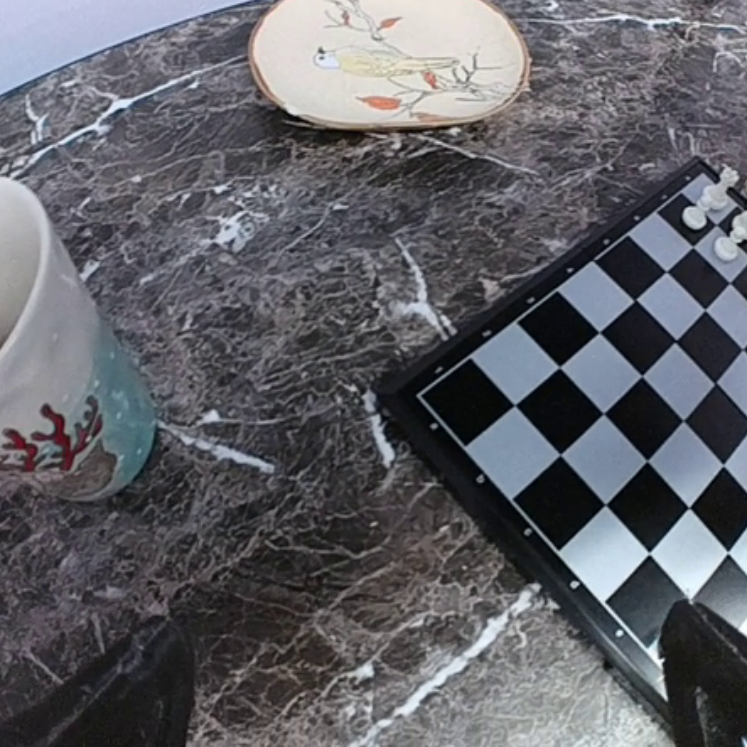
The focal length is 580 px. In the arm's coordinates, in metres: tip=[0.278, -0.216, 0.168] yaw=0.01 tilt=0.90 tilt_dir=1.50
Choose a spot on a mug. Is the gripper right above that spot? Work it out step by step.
Mug: pixel (12, 380)
Going straight down, the gripper lands at: (388, 634)
Gap right in the picture: about -0.116 m
Gap up in the picture: about 0.061 m
Picture right, in the arm's axes = (cos(yaw), sin(yaw)) = (cos(0.01), sin(0.01)) = (1.000, 0.010)
Picture up, in the arm's axes = (-sin(yaw), cos(yaw)) = (-0.010, 1.000)
Move = gap right * picture right + gap up * picture up = -0.116 * (1.000, 0.010) + 0.061 * (-0.010, 1.000) = (-0.117, 0.060) m
Target = tip + move = (0.278, -0.216) + (-0.117, 0.060) = (0.161, -0.156) m
Distance to move = sqrt((-0.117)^2 + 0.060^2) = 0.131 m
Lined up (within 0.02 m)? 0.131 >= 0.02, so no
